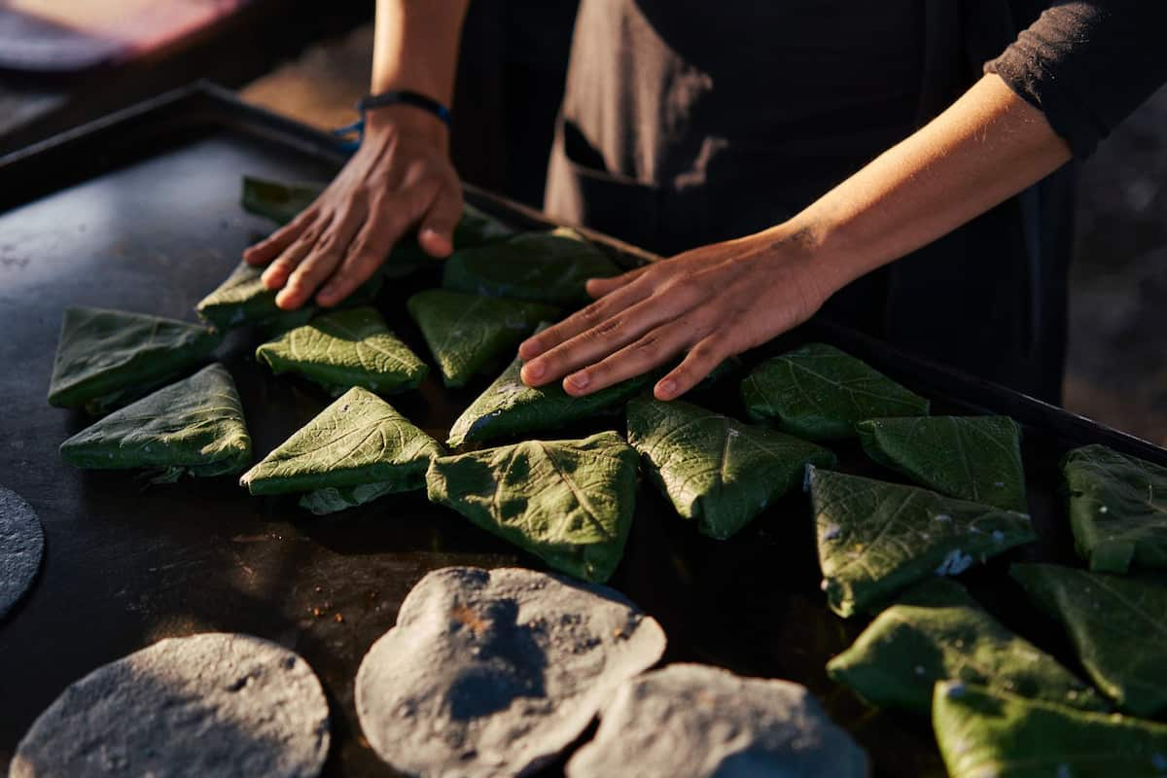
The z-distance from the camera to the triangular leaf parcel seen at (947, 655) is 81.9cm.
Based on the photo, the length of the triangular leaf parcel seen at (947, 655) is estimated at 14.0cm.
